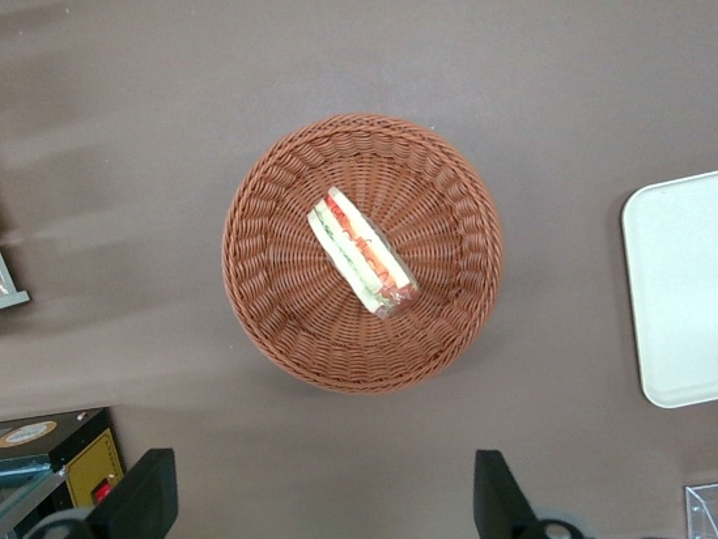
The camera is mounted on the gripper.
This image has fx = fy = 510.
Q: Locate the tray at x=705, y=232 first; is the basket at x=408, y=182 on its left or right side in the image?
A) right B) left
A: B) left
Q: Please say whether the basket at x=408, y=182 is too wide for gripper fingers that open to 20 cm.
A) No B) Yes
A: B) Yes
